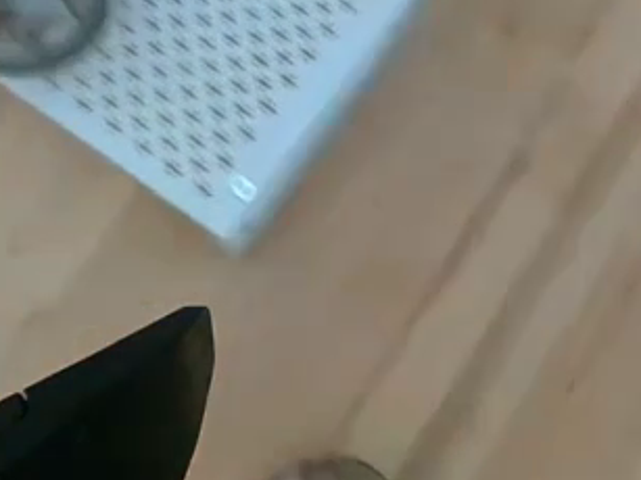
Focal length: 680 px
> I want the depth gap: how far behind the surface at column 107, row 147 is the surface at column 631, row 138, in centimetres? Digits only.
17.6
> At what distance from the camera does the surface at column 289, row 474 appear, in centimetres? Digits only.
42.6
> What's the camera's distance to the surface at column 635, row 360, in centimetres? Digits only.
45.9
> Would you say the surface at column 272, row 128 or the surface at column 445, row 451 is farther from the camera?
surface at column 445, row 451
